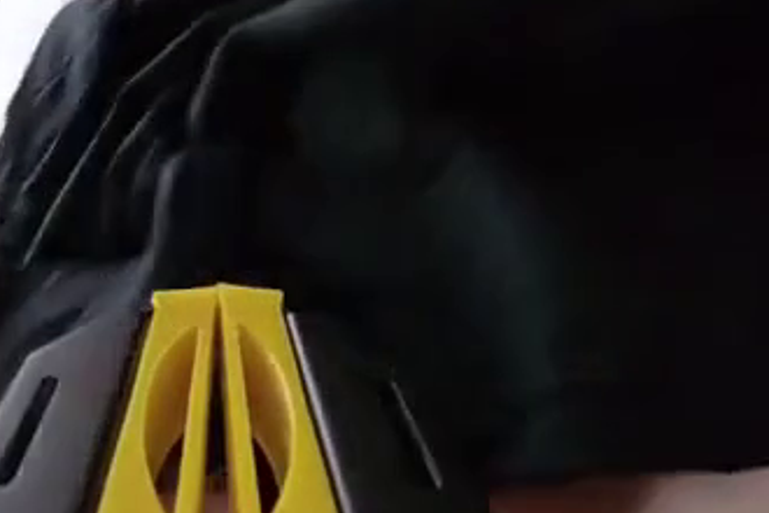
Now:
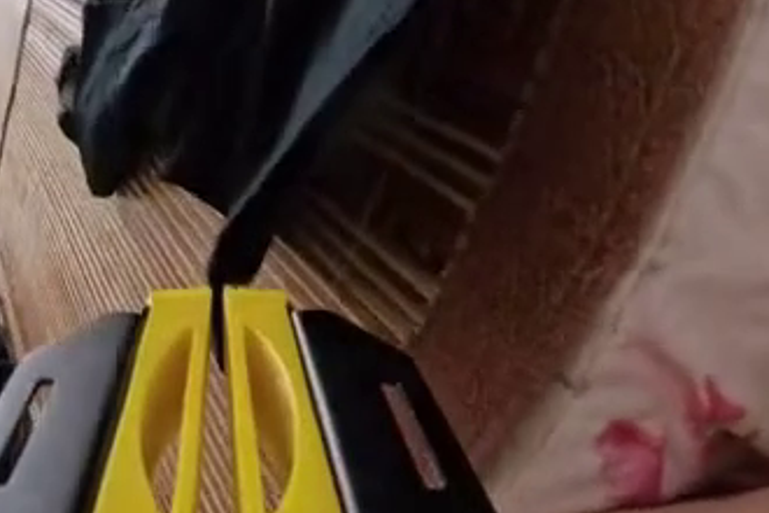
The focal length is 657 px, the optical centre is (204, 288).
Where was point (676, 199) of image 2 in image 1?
out of view
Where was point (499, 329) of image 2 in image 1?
out of view
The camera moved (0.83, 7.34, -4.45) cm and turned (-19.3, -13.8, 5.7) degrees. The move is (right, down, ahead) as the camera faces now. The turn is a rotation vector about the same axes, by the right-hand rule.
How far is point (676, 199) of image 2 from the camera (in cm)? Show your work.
Same point in image 1: out of view, so can't triangulate
Depth ≈ 17.4 cm
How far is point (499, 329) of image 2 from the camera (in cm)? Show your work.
Same point in image 1: out of view, so can't triangulate
Depth ≈ 23.0 cm
